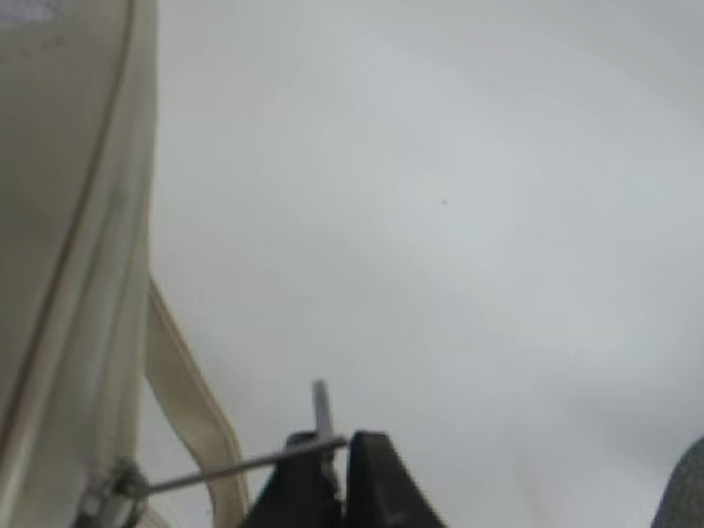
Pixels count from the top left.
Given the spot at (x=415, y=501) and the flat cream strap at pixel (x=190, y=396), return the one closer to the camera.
The spot at (x=415, y=501)
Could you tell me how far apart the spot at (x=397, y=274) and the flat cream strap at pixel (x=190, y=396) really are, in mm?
About 90 millimeters
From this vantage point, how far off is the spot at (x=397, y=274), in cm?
About 29.3 centimeters
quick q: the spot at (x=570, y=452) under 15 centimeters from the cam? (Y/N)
N
